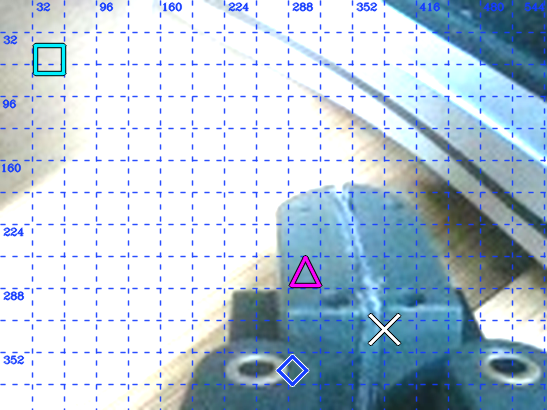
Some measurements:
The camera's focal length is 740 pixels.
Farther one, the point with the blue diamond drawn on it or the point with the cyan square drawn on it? The point with the cyan square drawn on it
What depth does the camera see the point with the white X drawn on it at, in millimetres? 76 mm
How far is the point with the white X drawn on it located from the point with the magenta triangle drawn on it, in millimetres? 12 mm
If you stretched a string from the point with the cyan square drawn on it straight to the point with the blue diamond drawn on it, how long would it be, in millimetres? 113 mm
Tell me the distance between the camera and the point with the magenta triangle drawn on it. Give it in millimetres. 84 mm
